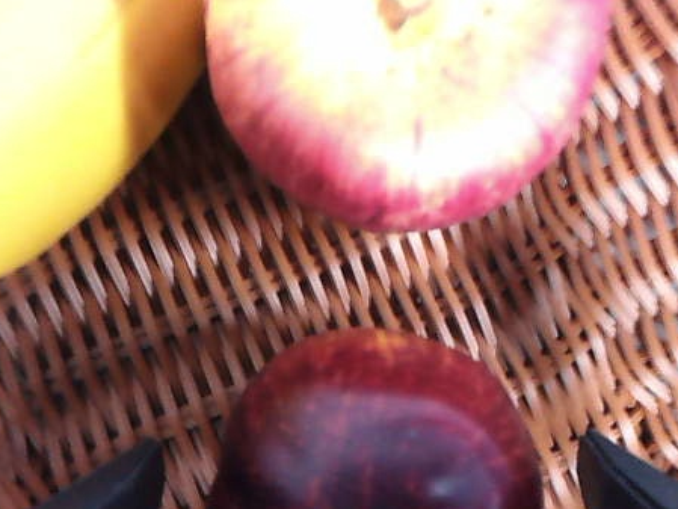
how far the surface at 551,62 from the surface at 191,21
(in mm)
approximately 66 millimeters
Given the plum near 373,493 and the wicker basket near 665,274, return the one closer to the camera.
the plum
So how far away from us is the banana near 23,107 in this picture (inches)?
approximately 4.4 inches
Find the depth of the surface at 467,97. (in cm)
approximately 10.4 centimeters
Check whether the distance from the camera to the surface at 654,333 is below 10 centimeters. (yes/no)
no
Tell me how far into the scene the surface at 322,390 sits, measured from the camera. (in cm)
approximately 10.5 centimeters
